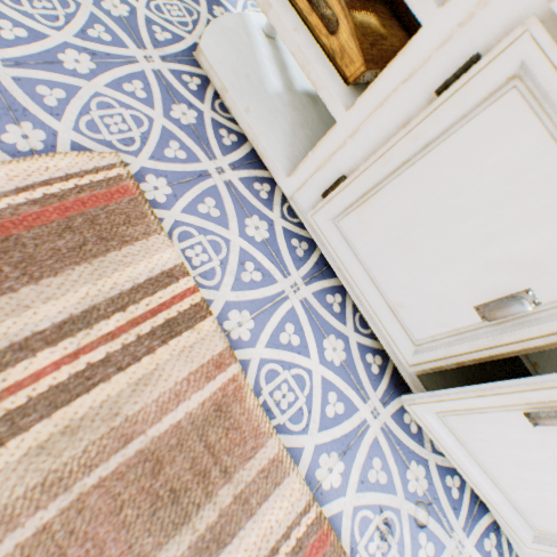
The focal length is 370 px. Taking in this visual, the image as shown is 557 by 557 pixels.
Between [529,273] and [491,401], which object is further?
[491,401]

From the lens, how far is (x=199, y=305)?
946 mm

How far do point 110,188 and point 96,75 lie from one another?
40cm

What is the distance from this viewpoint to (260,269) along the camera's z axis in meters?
1.10

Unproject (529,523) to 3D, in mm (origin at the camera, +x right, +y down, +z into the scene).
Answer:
(682, 657, 1008)

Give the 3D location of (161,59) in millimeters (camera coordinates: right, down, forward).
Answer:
(-390, -738, 1193)

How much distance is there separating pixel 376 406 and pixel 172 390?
0.62m

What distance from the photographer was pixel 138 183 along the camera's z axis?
1.01 metres

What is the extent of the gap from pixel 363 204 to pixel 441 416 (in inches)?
23.6

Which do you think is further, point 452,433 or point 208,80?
point 208,80

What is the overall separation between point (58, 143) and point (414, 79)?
0.88 metres

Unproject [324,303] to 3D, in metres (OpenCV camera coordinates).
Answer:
(0.15, 0.07, 1.17)

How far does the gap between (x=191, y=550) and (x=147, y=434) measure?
0.23m

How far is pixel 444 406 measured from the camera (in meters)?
0.93

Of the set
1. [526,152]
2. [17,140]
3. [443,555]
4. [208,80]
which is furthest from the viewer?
[208,80]

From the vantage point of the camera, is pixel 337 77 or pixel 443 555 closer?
pixel 337 77

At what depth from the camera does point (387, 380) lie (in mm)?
1185

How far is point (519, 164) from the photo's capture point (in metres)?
0.66

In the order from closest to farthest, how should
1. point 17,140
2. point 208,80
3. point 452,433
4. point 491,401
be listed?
1. point 491,401
2. point 17,140
3. point 452,433
4. point 208,80

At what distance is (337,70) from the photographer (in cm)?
92

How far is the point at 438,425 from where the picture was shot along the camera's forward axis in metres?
1.00

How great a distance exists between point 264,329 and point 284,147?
587 millimetres

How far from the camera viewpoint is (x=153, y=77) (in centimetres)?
115
